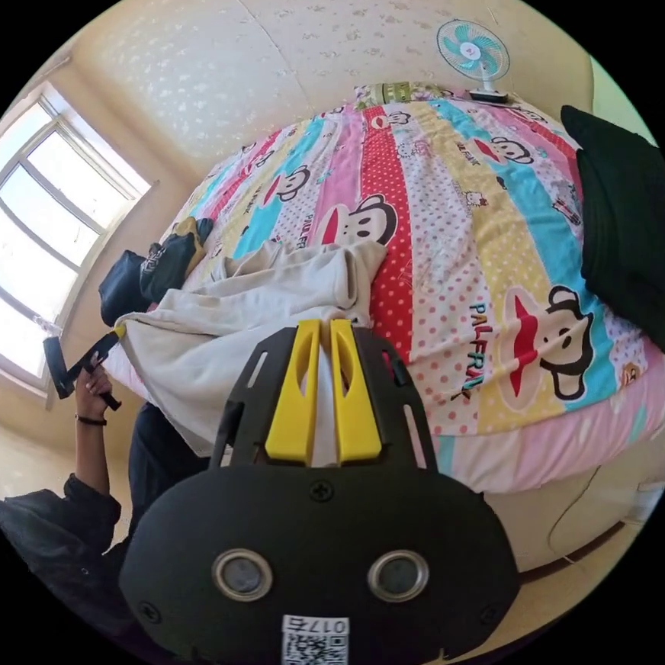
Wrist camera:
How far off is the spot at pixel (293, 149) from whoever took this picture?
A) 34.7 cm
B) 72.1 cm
B) 72.1 cm
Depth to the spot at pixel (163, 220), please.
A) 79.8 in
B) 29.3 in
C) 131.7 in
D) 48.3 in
D) 48.3 in
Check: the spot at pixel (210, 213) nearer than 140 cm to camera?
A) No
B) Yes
B) Yes
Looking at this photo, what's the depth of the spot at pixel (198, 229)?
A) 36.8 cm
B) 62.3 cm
B) 62.3 cm
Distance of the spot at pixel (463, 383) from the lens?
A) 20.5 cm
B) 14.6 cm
A) 20.5 cm
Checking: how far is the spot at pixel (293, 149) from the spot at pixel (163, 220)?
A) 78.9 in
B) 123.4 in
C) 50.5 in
C) 50.5 in
